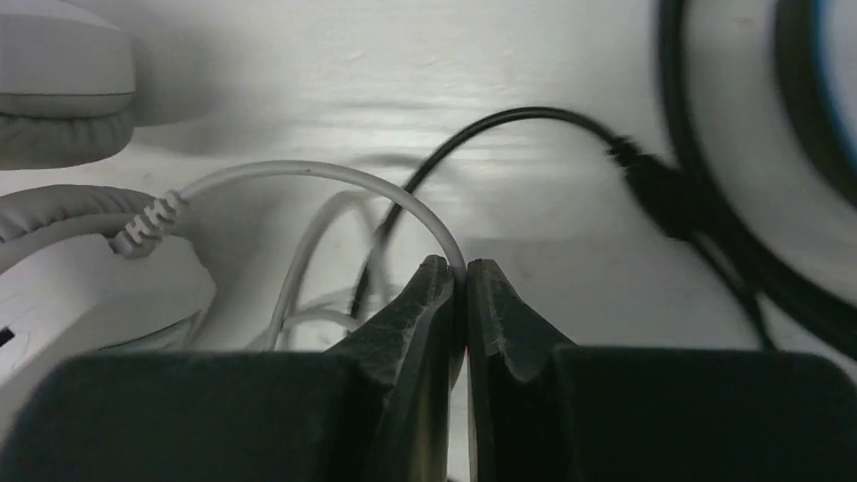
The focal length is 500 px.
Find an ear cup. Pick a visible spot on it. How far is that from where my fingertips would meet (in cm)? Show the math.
Where the fingertips would meet: at (459, 268), depth ≈ 14.9 cm
Ear cup: at (33, 142), depth ≈ 13.2 cm
Forward = object depth − fingertip depth = 13.2 − 14.9 = -1.7 cm
Right of the fingertips ≈ -11.5 cm
Down from the fingertips ≈ -3.6 cm
Straight-line distance = √(forward² + right² + down²) = √((-1.7)² + (-11.5)² + (-3.6)²) = 12.2 cm
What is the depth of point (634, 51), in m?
0.149
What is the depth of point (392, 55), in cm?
16.4
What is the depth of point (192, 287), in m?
0.156
